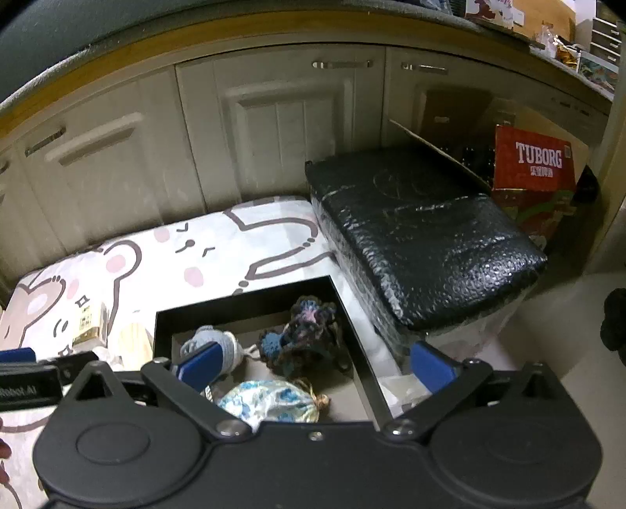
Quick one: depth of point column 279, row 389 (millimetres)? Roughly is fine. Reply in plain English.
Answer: The camera is 247 millimetres from point column 279, row 389.
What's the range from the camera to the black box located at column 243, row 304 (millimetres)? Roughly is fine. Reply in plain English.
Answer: About 319 millimetres.
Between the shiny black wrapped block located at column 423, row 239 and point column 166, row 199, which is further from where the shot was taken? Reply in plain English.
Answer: Point column 166, row 199 is further away.
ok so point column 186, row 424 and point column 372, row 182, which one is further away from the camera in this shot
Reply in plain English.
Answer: Point column 372, row 182 is the more distant one.
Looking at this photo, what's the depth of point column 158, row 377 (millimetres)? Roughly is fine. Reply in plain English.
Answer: Depth: 74 millimetres.
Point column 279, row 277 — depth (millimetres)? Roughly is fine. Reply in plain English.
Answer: The camera is 417 millimetres from point column 279, row 277.
